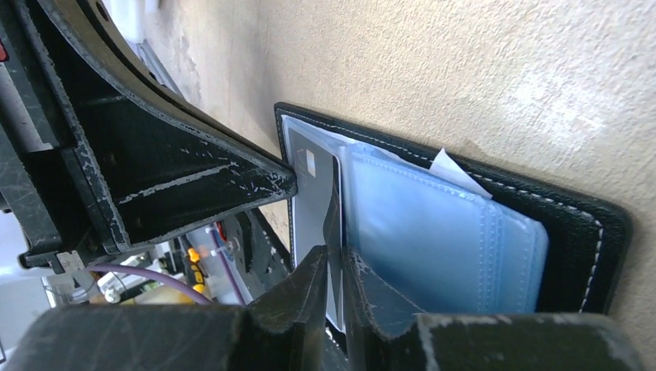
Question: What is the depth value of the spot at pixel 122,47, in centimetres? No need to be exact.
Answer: 15 cm

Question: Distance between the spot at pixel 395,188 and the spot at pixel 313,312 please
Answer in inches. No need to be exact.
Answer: 2 in

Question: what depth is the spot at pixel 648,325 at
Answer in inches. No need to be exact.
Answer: 3 in

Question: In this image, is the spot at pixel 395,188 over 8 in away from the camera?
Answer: Nope

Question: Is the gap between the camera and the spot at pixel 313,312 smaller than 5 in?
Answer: Yep

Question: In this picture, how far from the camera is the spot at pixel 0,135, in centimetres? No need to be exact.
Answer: 12 cm

